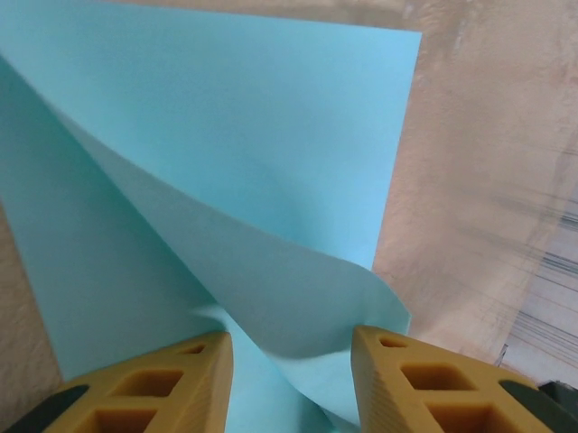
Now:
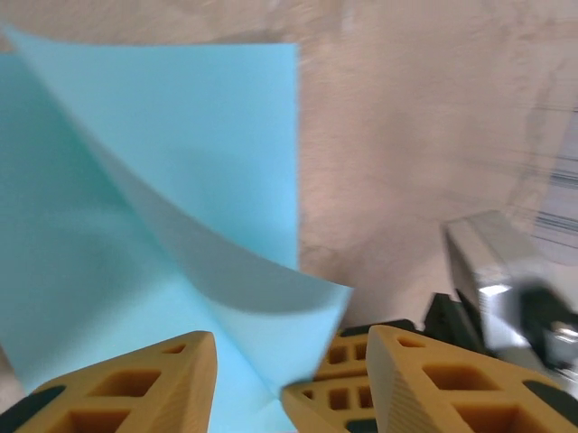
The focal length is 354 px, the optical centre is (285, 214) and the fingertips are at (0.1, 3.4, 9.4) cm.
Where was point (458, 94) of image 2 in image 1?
[517, 128]
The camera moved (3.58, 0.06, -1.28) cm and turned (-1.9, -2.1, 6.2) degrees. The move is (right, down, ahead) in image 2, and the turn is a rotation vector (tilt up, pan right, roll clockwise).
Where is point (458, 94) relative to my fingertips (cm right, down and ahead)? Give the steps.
Same point in image 1: (517, 128)
Lens distortion: small
With the camera's turn undone = (517, 128) rotated by (1.9, 2.1, -6.2) degrees = (527, 87)
Disparity in x = 527 - 458 = 69 px
Pixels from centre = 527 - 285 = 242 px
Depth = (focal length * move right - pixels from centre * move ahead) / disparity = (354 * 3.58 - 242 * (-1.28)) / 69 = (1267.32 - (-309.76)) / 69 = 1577.08 / 69 = 22.9 cm
Right of the camera ≈ 11.3 cm
Down from the camera ≈ -7.9 cm
Offset = (right, down, depth) - fingertips = (11.3, -7.9, 22.9) - (0.1, 3.4, 9.4) = (11.2, -11.3, 13.5) cm
Is that point where the fingertips would close? no
